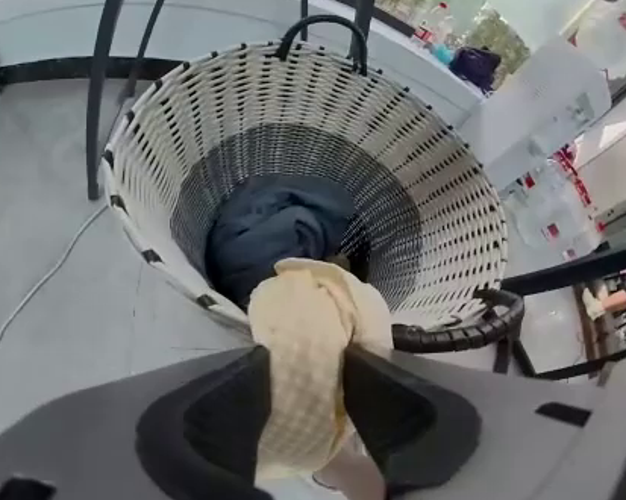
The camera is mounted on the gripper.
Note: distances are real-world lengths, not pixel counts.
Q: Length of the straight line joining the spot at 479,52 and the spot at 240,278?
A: Approximately 1484 mm.
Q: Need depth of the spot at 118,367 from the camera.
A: Approximately 327 mm.
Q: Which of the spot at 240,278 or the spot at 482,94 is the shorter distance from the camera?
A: The spot at 240,278.
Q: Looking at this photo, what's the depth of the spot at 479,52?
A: Approximately 780 mm.
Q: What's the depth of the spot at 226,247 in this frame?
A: Approximately 333 mm.
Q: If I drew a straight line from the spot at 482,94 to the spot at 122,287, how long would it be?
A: Approximately 1559 mm.
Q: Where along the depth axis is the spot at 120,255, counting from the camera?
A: Approximately 403 mm.
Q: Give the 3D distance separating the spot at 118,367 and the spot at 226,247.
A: Approximately 327 mm.
